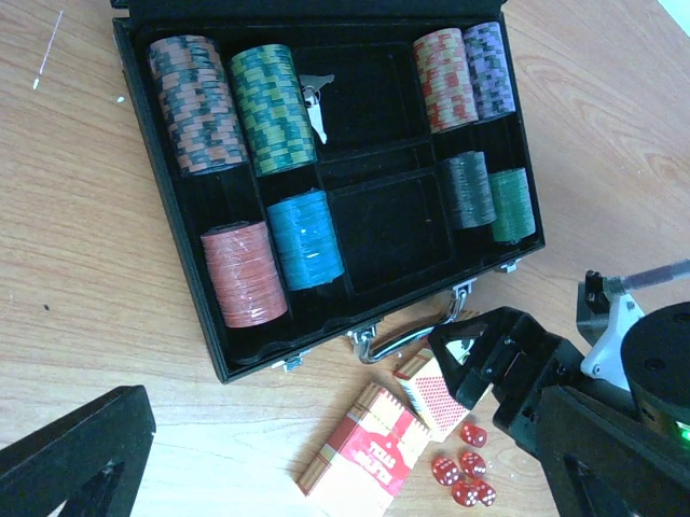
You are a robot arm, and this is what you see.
Input: Measured from the camera, is the spot at pixel (488, 485) farther than the spot at pixel (643, 250)?
Output: no
Input: How far would I have to move to get from the spot at pixel (52, 212) to the spot at pixel (611, 210) in a straight line (meters)? Tell me briefly.
Output: I get 0.532 m.
Input: Looking at this photo, what's the depth of the spot at pixel (36, 309) (meters)? Tell me briefly.
Output: Approximately 0.224 m.
Input: From the camera, how far is the spot at pixel (653, 92) (meters)? Tell me briefly.
Output: 0.521 m from the camera.
Input: What is the depth value of the spot at pixel (611, 210) (meters)? Tell me briefly.
Output: Somewhere near 0.479 m.
